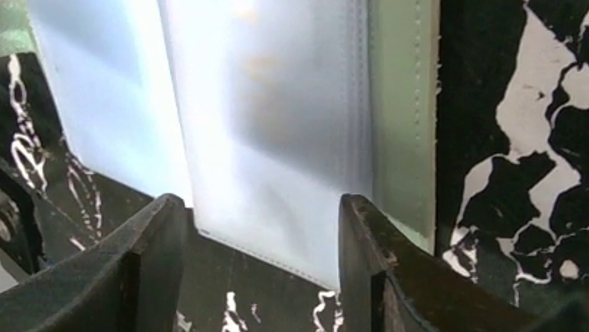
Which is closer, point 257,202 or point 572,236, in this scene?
point 572,236

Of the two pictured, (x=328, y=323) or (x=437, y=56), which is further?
(x=328, y=323)

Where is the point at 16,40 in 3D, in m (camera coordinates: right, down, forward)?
(-0.105, -0.047, 0.236)

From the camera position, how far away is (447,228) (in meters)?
0.153

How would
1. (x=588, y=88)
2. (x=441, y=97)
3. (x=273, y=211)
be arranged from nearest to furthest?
(x=588, y=88) < (x=441, y=97) < (x=273, y=211)

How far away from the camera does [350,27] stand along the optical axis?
13.3 centimetres

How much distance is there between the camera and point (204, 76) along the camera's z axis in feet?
0.553

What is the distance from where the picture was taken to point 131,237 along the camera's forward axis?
0.368 feet

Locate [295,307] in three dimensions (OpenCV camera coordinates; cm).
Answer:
(0.0, 4.8, 21.7)

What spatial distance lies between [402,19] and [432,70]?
1.2 centimetres

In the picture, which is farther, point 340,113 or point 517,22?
point 340,113

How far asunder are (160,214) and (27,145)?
0.200m

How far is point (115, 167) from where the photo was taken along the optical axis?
22.7 centimetres

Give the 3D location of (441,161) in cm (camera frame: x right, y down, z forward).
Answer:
(3.3, -0.1, 14.4)

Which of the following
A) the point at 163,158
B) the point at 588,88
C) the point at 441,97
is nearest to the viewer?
the point at 588,88

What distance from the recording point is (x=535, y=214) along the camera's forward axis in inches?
5.31

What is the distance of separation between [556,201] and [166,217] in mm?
79

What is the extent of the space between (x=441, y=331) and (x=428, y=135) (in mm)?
76

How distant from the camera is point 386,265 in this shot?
0.097 meters

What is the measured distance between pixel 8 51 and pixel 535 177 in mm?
202

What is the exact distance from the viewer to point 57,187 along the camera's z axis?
30.1 cm

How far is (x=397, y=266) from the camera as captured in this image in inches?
3.80

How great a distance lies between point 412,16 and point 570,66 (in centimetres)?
3.1
